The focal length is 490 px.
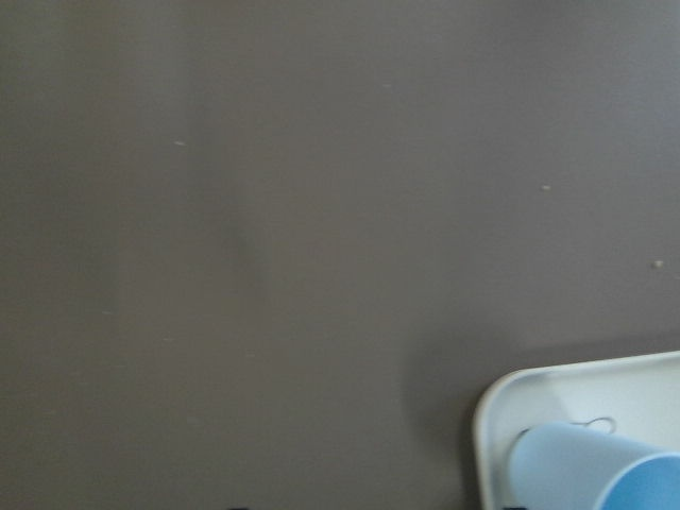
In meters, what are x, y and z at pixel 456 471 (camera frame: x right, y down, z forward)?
(0.063, 0.117, 0.270)

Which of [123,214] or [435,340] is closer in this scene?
[123,214]

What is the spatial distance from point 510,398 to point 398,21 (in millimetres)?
219

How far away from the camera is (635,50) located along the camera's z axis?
29.9cm

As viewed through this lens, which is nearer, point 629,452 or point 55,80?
point 629,452

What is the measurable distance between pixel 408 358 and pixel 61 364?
0.575 ft

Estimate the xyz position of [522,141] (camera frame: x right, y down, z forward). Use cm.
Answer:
(10.4, -6.7, 28.4)

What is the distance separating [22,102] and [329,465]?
0.787ft

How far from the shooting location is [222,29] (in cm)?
25.9

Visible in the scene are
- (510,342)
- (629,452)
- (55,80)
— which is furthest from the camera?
(510,342)

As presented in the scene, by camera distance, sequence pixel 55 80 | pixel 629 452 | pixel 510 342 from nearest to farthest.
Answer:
pixel 629 452
pixel 55 80
pixel 510 342

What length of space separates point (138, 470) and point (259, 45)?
226 mm

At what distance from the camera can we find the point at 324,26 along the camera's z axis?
268 millimetres

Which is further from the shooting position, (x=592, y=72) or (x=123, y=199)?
(x=592, y=72)

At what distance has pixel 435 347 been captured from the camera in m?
0.271

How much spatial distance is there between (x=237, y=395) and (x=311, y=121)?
14.9 centimetres

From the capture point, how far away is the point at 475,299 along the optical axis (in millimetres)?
276

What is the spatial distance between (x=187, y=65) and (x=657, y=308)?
0.300 meters

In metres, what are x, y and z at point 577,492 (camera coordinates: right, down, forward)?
(0.105, 0.104, 0.218)

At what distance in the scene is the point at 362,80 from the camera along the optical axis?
0.270 metres

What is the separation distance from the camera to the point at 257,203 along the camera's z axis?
0.259m

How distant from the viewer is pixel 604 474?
0.696 ft

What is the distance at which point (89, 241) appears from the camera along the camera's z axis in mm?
245
